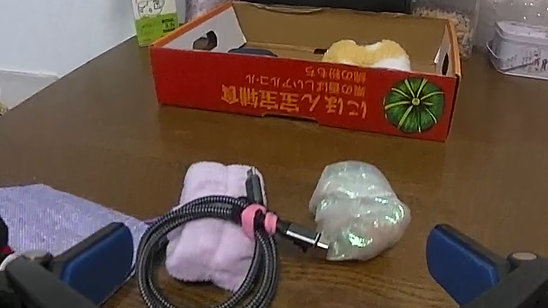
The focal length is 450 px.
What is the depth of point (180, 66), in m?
0.473
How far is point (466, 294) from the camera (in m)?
0.101
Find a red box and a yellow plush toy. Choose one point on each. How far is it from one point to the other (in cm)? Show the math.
Red box: pixel (197, 70), depth: about 46.7 cm
Yellow plush toy: pixel (386, 54), depth: about 48.9 cm
Offset in the image plane: about 20.7 cm
Depth offset = 48.9 - 46.7 = 2.2 cm
Total distance = sqrt(offset in the image plane^2 + depth offset^2) = sqrt(20.7^2 + 2.2^2) = 20.8 cm
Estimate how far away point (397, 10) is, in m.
0.618
